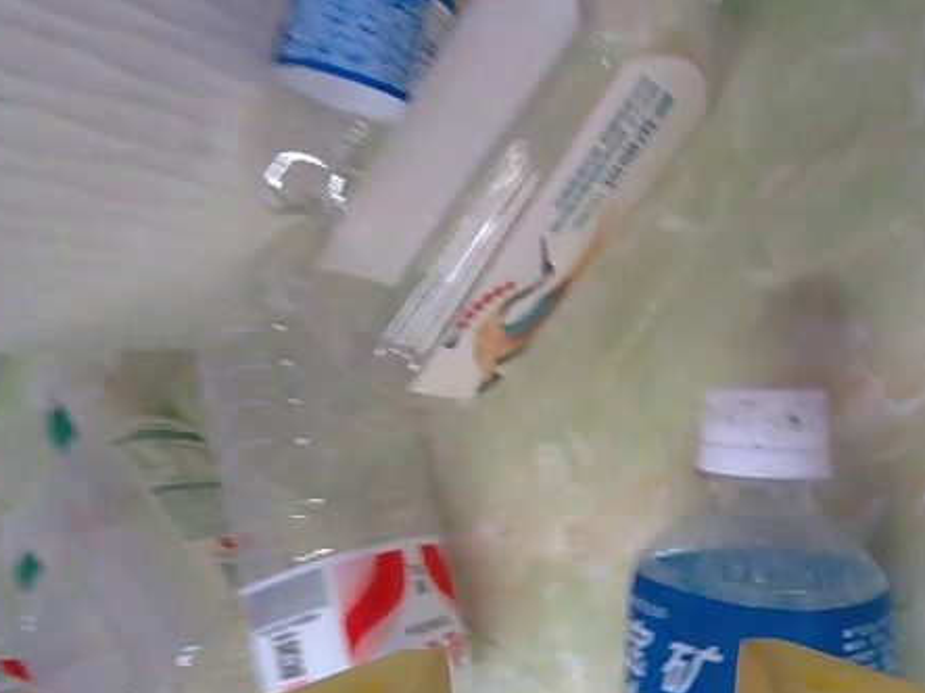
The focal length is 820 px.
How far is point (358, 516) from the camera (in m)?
0.261
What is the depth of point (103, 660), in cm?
34.3
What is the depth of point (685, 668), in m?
0.176
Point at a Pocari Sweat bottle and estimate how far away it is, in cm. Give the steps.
Position in the image: (754, 564)
Edges: (630, 625), (893, 633)
Span in pixels = √((893 - 630)² + (633 - 625)²) = 263 px
Physical span ≈ 5.9 cm
Distance from the camera = focal length · physical span / span in pixels = 820 · 5.9 / 263 = 18.4 cm
